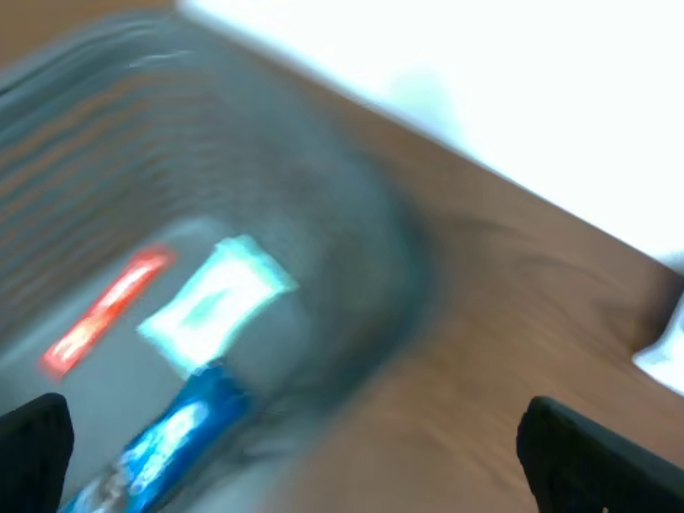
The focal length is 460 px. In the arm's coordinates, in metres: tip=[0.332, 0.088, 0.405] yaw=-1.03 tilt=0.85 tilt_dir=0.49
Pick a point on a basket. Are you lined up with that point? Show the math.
Basket: at (3, 185)
Spot straight below the gripper: (264, 441)
Offset right in the picture ≈ -0.199 m
Offset up in the picture ≈ 0.170 m
Picture right, in the arm's axes = (cos(yaw), sin(yaw)) = (cos(-1.03), sin(-1.03)) = (0.515, -0.857)
Picture up, in the arm's axes = (-sin(yaw), cos(yaw)) = (0.857, 0.515)
Move = offset right × picture right + offset up × picture up = -0.199 × (0.515, -0.857) + 0.170 × (0.857, 0.515) = (0.043, 0.258) m
New position = tip + move = (0.332, 0.088) + (0.043, 0.258) = (0.375, 0.346) m
Length of the move = √(0.043² + 0.258²) = 0.262 m
Lined up (within 0.02 m)? 0.262 ≥ 0.02, so no
